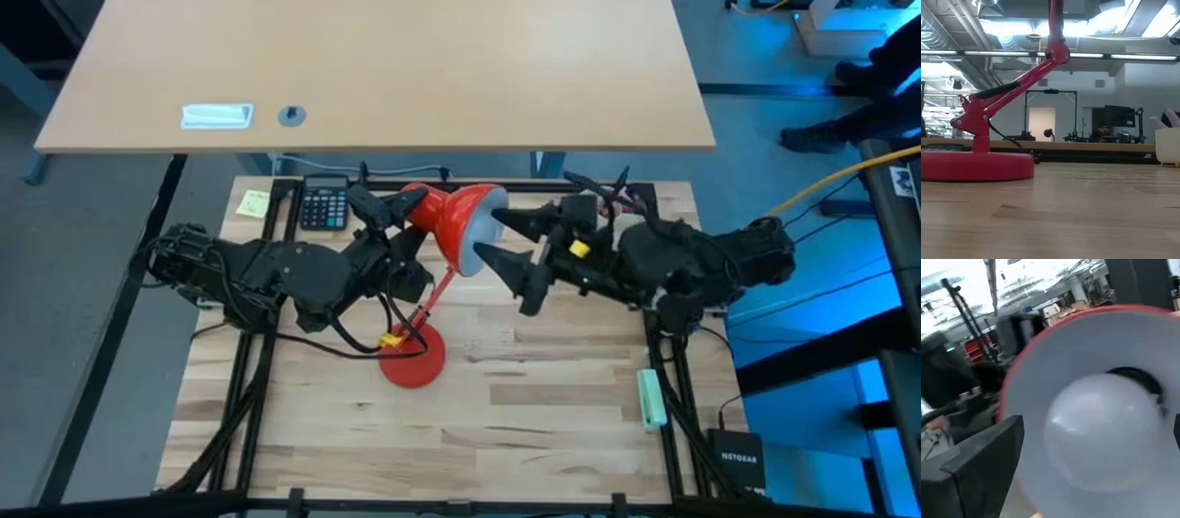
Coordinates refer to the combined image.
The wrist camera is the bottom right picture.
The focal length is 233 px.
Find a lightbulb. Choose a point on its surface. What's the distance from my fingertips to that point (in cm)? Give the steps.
Where the fingertips would meet: pixel (1102, 427), depth ≈ 10.9 cm
Lightbulb: pixel (1102, 431), depth ≈ 11.6 cm
Forward = object depth − fingertip depth = 11.6 − 10.9 = 0.7 cm
Right of the fingertips ≈ 0.1 cm
Down from the fingertips ≈ 0.3 cm
Distance = √(forward² + right² + down²) = √(0.7² + 0.1² + 0.3²) = 0.8 cm
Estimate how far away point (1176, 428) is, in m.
0.11
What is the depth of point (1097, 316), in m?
0.11
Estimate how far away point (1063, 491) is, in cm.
13.8
